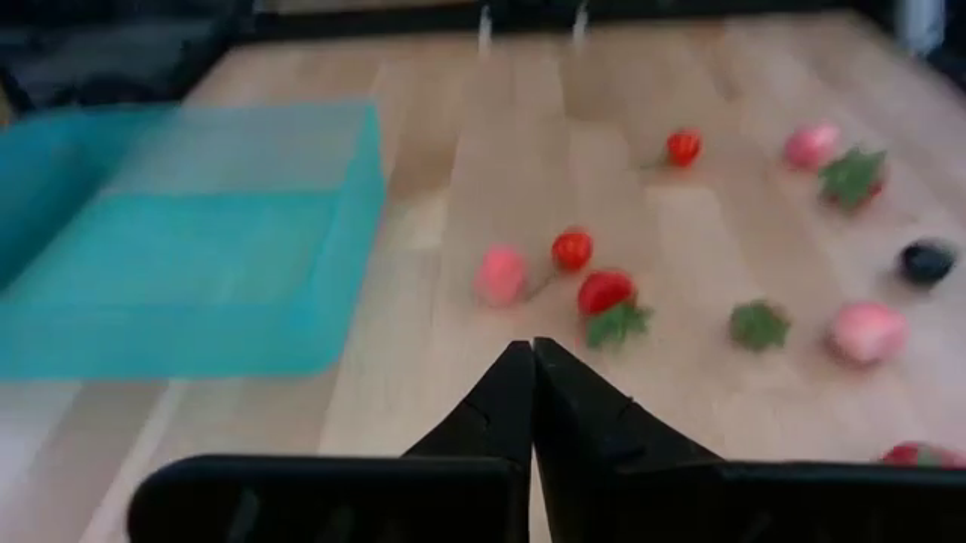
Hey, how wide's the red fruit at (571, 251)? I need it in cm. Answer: 2.4 centimetres
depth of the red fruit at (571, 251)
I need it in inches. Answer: 11.3 inches
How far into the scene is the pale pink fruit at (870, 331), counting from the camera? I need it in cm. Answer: 22.7 centimetres
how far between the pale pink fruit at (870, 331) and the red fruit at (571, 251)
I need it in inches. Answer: 5.9 inches
